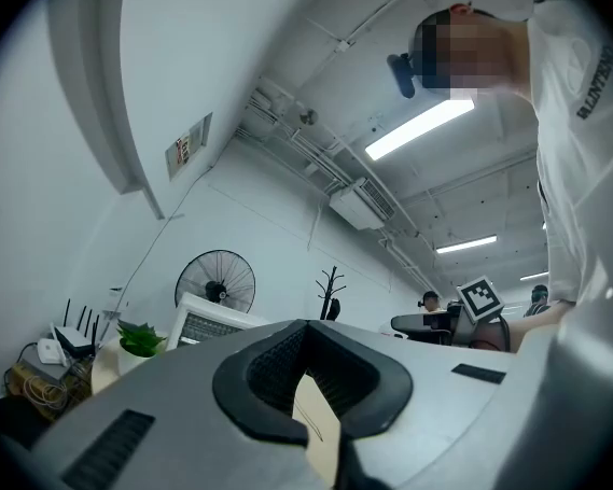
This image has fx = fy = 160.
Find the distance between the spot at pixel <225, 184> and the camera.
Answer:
The depth is 1.94 m.
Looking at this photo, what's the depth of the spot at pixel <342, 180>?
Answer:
Roughly 2.48 m.
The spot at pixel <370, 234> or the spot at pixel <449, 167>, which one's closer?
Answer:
The spot at pixel <449, 167> is nearer.
